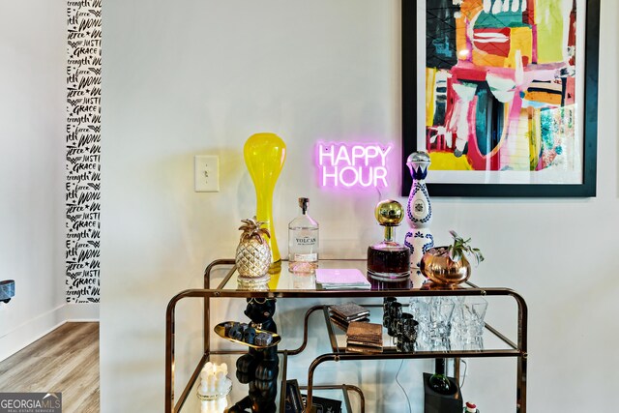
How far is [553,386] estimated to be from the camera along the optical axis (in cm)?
119

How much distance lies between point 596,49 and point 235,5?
1313 millimetres

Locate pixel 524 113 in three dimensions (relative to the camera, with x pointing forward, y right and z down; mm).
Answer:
(1154, 779, -336)

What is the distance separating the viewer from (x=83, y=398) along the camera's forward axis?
1884 millimetres

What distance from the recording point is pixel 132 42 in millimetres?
1122

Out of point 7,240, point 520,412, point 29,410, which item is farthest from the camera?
point 7,240

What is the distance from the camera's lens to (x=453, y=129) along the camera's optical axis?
3.74ft

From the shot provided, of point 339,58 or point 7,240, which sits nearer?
point 339,58

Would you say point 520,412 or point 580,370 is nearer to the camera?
point 520,412

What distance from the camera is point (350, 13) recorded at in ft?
3.75

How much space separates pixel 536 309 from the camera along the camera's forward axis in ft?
3.91

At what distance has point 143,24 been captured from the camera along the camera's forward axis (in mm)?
1121

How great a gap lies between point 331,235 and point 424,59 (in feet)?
2.32

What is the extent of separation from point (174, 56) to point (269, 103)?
14.6 inches

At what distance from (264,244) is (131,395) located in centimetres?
81

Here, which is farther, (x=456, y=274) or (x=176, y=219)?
(x=176, y=219)

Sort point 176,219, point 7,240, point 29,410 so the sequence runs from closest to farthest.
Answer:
1. point 176,219
2. point 29,410
3. point 7,240

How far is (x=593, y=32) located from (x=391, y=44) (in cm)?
74

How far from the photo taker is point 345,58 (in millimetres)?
1146

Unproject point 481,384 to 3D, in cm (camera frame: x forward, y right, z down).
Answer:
(118, 64, 66)

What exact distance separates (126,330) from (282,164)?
0.81 m

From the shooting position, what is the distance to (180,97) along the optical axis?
1132 mm

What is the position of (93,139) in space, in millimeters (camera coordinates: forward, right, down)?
(2982, -2021, -624)
